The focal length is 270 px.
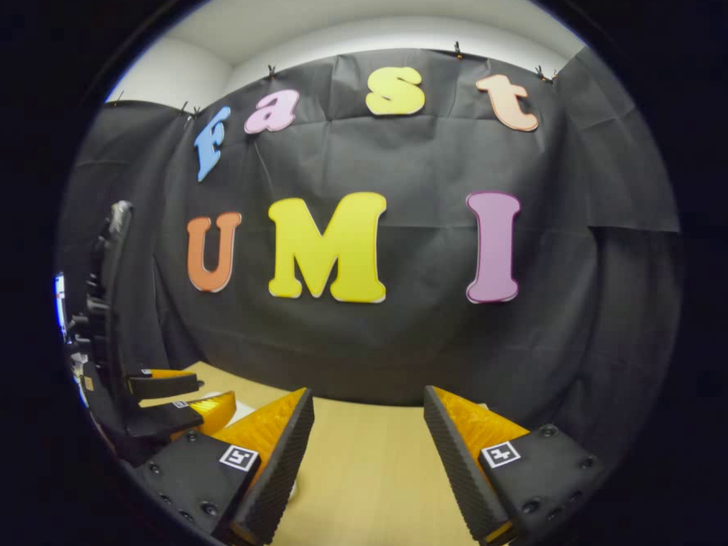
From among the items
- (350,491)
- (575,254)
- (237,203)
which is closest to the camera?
(350,491)

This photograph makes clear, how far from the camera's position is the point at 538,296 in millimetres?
649

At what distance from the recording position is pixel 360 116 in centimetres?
73.1

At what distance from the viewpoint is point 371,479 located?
415 mm

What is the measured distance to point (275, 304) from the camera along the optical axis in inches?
32.18

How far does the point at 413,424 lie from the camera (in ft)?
2.09

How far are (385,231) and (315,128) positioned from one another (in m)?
0.48

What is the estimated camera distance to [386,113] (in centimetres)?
70.8

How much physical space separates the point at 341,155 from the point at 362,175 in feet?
0.35

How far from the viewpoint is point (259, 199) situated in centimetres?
83.3

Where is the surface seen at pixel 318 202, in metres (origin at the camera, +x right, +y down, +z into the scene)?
(-0.132, -0.239, 0.764)

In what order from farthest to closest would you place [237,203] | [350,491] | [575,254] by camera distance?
[237,203] → [575,254] → [350,491]

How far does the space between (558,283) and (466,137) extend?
0.55 metres

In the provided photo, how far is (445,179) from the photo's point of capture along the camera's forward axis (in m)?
0.68

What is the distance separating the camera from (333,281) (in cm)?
76.3

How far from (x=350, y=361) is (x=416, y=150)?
2.393 feet

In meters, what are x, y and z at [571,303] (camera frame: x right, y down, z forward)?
(0.621, 0.085, 0.628)

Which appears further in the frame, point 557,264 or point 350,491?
point 557,264

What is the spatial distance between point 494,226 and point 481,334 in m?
0.33

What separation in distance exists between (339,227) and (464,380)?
0.61 m

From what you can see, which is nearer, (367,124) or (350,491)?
(350,491)

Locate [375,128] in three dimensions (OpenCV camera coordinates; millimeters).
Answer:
(34, -507, 721)
